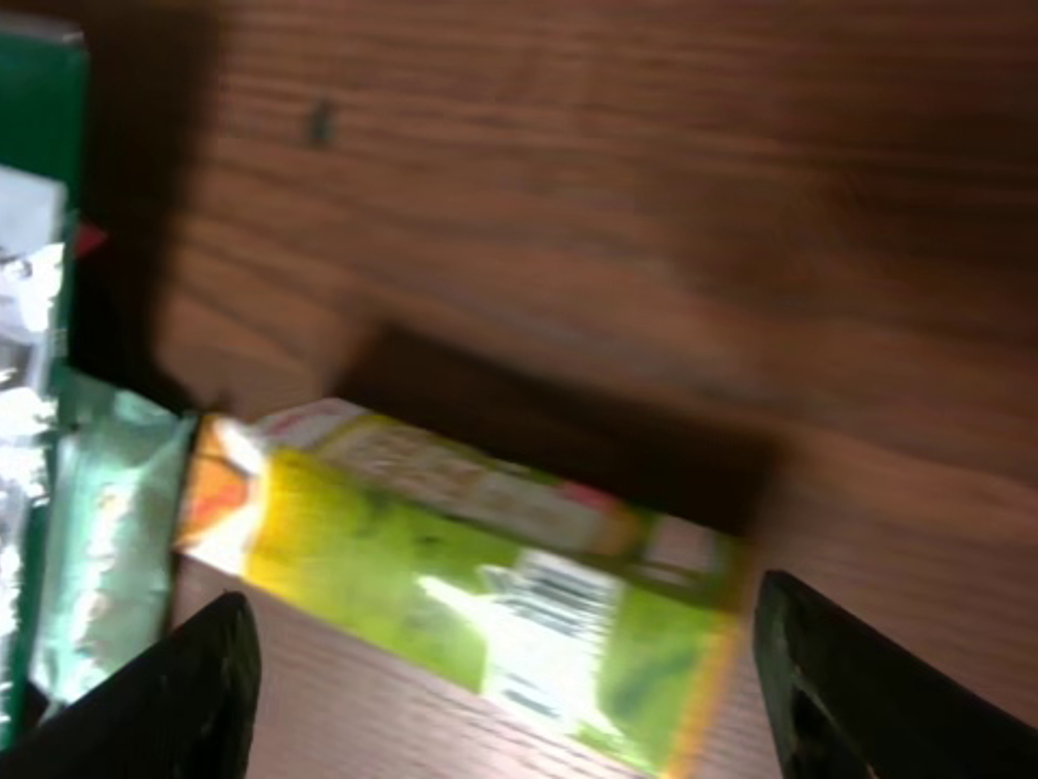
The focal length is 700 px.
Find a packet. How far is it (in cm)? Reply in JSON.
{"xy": [530, 585], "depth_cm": 14.7}
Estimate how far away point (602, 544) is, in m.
0.158
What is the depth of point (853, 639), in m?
0.075
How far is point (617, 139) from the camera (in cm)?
18.9
